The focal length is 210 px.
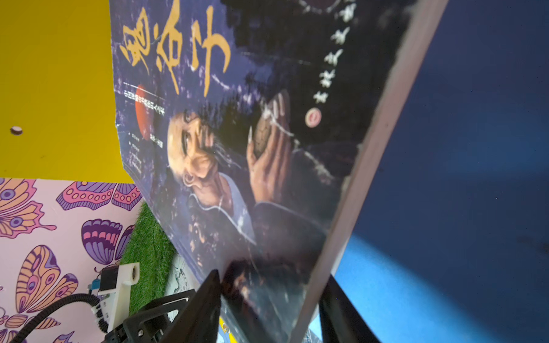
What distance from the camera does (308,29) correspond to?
55 millimetres

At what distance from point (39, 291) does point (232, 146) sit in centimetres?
74.4

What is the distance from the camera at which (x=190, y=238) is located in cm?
11.6

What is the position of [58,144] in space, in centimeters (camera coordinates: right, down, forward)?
(-18.1, -2.1, 16.4)

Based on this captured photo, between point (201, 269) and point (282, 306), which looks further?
point (201, 269)

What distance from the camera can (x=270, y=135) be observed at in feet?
0.224

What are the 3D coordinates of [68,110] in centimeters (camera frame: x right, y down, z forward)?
(-16.9, -4.7, 16.1)

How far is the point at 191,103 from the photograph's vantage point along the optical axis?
3.96 inches

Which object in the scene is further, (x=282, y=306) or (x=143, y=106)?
(x=143, y=106)

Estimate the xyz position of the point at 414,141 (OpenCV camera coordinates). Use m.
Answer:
(0.069, -0.014, 0.103)

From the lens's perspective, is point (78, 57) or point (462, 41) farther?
point (78, 57)

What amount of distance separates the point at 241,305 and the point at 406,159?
0.100 meters

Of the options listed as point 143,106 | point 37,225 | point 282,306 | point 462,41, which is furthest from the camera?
point 37,225

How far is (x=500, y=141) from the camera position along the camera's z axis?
0.282 ft

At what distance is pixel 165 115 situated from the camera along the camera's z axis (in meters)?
0.123

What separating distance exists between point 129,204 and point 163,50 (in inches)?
23.86

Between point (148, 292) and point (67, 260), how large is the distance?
0.762ft

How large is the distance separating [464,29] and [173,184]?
16.6 cm

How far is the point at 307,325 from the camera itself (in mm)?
74

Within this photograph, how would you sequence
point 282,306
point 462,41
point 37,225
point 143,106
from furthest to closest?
1. point 37,225
2. point 143,106
3. point 462,41
4. point 282,306

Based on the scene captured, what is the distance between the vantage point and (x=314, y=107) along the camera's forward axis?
0.186ft

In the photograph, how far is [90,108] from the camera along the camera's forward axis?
6.71 inches

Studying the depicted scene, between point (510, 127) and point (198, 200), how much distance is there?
0.138m
